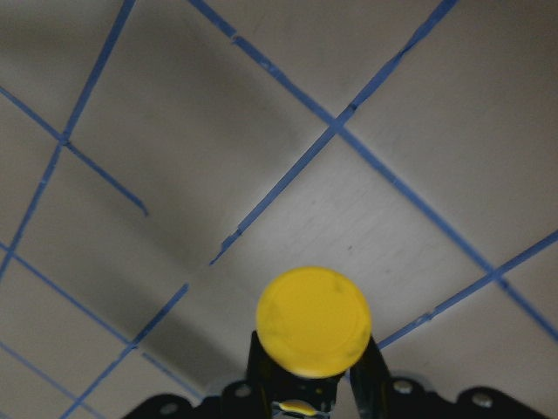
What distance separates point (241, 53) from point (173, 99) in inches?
3.75

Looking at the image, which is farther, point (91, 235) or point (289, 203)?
point (91, 235)

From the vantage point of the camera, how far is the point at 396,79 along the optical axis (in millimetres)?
381

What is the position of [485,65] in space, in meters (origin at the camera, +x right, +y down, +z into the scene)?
(0.180, -0.128, 0.357)

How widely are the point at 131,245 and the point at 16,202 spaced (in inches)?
7.18

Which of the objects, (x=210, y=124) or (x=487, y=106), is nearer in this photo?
(x=487, y=106)

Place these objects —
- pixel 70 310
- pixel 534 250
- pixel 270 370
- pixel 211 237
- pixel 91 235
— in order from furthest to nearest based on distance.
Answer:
1. pixel 70 310
2. pixel 91 235
3. pixel 211 237
4. pixel 534 250
5. pixel 270 370

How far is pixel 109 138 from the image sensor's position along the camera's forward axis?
48.8 centimetres

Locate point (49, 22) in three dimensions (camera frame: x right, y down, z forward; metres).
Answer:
(-0.251, -0.203, 0.437)

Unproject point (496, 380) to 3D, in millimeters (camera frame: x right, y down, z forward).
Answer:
(275, 218, 516)

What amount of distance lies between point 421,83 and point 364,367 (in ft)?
1.031

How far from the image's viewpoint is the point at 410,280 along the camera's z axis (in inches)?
18.84

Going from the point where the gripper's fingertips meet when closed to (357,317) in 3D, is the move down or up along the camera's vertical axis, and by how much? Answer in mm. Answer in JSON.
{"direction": "up", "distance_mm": 21}

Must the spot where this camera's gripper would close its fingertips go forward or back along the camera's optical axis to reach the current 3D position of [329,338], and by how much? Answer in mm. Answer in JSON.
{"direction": "back", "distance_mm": 28}

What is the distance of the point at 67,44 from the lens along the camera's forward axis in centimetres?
44.4

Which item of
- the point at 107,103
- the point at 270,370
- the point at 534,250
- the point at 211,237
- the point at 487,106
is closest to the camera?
the point at 270,370

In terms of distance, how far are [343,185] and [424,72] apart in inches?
5.45

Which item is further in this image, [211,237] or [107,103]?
[211,237]

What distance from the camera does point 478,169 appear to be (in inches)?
15.77

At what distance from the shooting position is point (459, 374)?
52.6cm

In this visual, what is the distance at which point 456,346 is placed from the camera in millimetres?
507

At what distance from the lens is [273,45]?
393 millimetres

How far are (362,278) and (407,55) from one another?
0.840ft

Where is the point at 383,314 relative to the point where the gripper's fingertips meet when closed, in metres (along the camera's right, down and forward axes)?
(0.117, 0.075, 0.351)

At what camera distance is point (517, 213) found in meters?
0.411

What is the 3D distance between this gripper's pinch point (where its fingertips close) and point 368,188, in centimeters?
30.1

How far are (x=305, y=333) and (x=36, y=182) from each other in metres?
0.544
